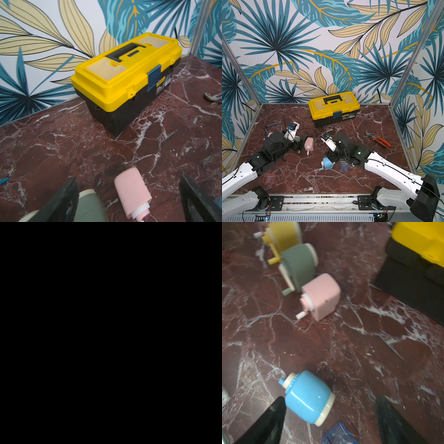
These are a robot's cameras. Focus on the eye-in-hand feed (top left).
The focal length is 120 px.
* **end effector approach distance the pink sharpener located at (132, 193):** 77 mm.
